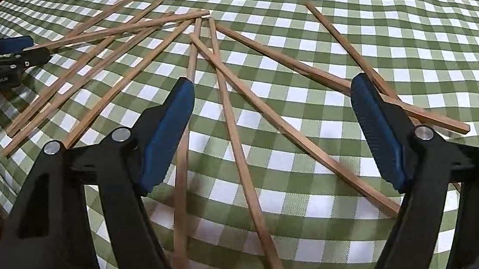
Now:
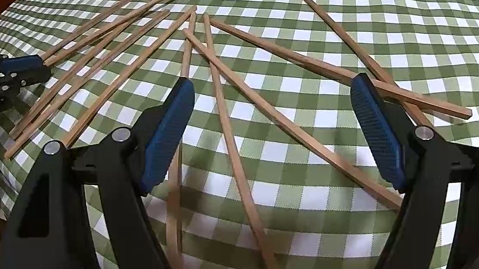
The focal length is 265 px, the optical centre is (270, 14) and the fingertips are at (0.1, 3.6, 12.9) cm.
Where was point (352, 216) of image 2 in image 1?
[355, 224]
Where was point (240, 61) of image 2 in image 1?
[247, 68]
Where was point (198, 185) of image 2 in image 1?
[205, 192]
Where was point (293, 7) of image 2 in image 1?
[299, 16]
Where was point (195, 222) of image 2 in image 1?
[201, 229]
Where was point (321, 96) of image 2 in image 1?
[327, 107]
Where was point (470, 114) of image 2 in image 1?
[468, 129]
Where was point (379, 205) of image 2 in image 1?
[380, 214]
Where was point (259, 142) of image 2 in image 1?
[266, 151]
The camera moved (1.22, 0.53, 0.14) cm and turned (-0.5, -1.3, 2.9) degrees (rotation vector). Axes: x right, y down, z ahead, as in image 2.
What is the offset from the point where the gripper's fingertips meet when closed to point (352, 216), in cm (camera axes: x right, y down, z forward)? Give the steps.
In image 1: (355, 224)
Lens distortion: too large to triangulate
Depth ≈ 10.8 cm
Right of the camera ≈ 4.5 cm
Down from the camera ≈ 11.0 cm
From the fingertips = (right, down, depth) - fingertips = (4.5, 11.0, 10.8) - (0.1, 3.6, 12.9) = (4.4, 7.4, -2.1) cm
Between the fingers? no
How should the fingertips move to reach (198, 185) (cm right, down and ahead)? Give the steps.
In image 1: (205, 192)
Lens distortion: too large to triangulate
Depth ≈ 13.1 cm
Right of the camera ≈ -4.4 cm
Down from the camera ≈ 10.3 cm
From the fingertips = (right, down, depth) - fingertips = (-4.4, 10.3, 13.1) - (0.1, 3.6, 12.9) = (-4.5, 6.7, 0.2) cm
Between the fingers? no
